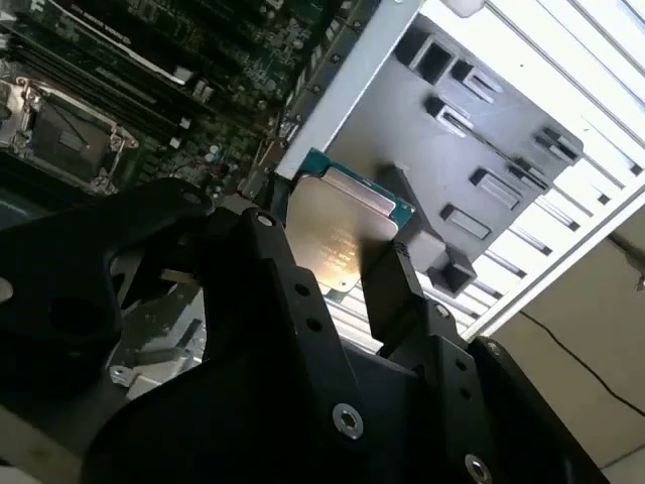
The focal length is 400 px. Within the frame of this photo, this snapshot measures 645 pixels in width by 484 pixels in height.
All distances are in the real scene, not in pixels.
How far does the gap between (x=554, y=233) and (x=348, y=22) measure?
14.32 inches

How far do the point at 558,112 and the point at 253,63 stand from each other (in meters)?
0.292

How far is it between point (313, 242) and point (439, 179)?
29.5 cm

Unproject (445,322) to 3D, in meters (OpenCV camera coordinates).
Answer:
(0.036, 0.023, 0.114)

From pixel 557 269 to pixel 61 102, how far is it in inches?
21.74

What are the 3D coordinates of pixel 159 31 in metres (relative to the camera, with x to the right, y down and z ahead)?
(-0.129, -0.167, 0.314)

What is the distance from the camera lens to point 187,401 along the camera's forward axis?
0.205ft

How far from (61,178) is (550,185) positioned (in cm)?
47.2

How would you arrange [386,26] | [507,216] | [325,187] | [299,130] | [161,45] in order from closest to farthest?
[325,187] < [386,26] < [299,130] < [161,45] < [507,216]

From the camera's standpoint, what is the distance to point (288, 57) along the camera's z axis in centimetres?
32.8

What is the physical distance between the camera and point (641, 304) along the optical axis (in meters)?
1.607

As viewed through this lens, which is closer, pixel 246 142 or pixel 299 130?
pixel 299 130

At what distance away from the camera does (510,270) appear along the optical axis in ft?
1.581

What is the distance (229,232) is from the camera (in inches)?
4.28

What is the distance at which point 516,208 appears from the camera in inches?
16.48

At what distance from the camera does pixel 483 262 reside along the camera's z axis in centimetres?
47.4

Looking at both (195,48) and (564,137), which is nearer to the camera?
(195,48)

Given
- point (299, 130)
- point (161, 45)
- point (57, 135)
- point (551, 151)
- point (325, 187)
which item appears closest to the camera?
point (325, 187)

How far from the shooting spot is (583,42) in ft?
1.157

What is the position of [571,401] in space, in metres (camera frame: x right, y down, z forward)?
(1.240, 0.795, 1.954)

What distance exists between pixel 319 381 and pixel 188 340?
269 millimetres

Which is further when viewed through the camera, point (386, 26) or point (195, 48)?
point (195, 48)

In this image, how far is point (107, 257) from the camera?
0.245ft
